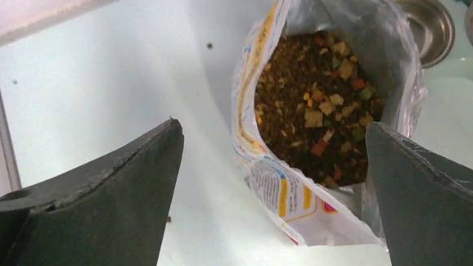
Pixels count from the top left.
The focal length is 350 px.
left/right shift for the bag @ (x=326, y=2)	Right 50 mm.
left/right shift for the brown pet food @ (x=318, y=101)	Right 55 mm.
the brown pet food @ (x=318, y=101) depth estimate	435 mm.
